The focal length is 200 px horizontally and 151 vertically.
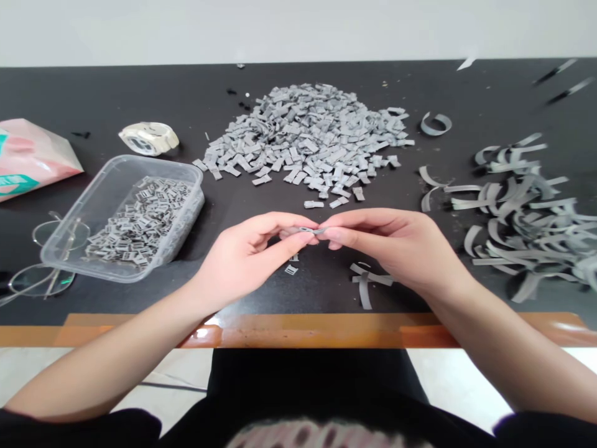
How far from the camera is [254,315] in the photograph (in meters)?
0.222

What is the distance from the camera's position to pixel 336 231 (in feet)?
0.537

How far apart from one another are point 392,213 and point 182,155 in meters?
0.324

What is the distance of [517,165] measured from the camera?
29.3 centimetres

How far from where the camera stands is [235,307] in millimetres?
224

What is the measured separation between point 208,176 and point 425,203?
0.306m

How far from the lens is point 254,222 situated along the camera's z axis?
0.505 feet

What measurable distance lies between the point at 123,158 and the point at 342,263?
0.985ft

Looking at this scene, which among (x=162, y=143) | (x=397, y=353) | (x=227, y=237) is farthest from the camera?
(x=397, y=353)

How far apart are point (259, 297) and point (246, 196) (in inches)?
6.88

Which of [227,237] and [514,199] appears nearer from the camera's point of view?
[227,237]

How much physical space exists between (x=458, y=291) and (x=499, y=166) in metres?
0.281

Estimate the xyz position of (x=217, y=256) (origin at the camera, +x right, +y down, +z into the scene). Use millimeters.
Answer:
(-62, 33, 146)

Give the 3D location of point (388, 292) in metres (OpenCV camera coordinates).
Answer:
(0.108, 0.110, 0.242)

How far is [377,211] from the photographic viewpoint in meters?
0.160

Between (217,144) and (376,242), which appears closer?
(376,242)

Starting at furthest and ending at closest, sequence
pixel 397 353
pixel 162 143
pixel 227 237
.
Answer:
1. pixel 397 353
2. pixel 162 143
3. pixel 227 237

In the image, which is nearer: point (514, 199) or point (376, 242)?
point (376, 242)

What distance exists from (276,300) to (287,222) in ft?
0.457

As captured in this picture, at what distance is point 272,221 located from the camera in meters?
0.158

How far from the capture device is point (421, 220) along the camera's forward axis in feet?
0.510

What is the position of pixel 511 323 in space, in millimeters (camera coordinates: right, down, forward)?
(161, 101, 159)

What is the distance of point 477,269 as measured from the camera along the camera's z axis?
256 millimetres
